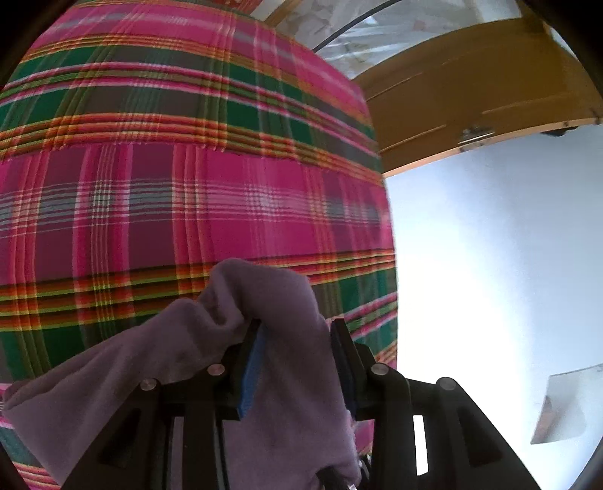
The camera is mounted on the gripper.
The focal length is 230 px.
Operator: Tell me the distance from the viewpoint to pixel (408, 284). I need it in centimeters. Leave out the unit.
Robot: 127.1
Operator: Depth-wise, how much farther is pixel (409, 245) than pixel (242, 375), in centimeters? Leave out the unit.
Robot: 116.9
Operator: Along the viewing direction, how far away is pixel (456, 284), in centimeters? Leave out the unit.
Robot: 105.0
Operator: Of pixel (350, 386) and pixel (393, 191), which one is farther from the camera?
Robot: pixel (393, 191)
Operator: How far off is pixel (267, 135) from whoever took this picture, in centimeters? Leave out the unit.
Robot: 23.0
